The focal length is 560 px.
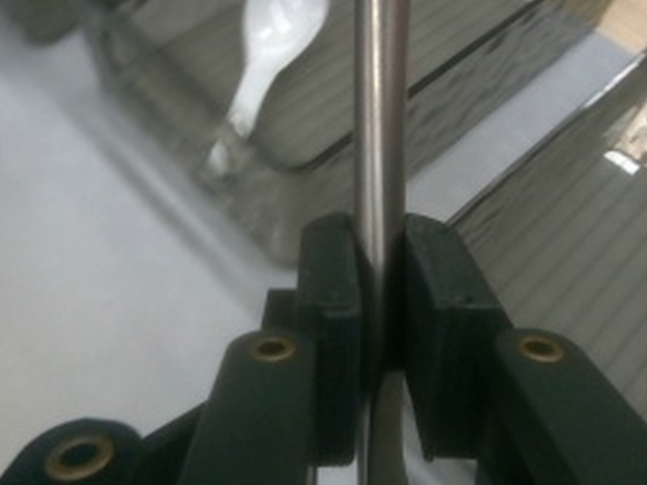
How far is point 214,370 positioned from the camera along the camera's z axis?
0.22m

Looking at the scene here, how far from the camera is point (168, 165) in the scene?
0.865 feet

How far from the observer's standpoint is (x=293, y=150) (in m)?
0.27

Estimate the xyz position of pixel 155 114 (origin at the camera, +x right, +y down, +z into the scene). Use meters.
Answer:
(-0.073, -0.056, 0.239)

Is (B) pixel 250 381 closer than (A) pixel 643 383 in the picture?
Yes

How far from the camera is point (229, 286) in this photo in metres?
0.24

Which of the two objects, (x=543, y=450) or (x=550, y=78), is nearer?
(x=543, y=450)

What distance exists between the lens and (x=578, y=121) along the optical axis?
0.675 ft

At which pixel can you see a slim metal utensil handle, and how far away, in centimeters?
[381,55], 7.8 centimeters

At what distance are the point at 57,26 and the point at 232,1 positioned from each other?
0.10 meters

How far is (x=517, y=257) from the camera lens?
251 millimetres

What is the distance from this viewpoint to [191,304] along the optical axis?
0.23 metres

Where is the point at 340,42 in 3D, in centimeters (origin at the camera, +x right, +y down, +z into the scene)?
(0.9, -11.2, 30.8)

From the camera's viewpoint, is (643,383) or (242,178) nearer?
(242,178)

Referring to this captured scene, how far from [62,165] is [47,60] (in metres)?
0.07

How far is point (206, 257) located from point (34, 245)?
0.07m

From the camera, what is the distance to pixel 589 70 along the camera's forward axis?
1.038 ft

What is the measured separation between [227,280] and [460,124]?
13.2 centimetres
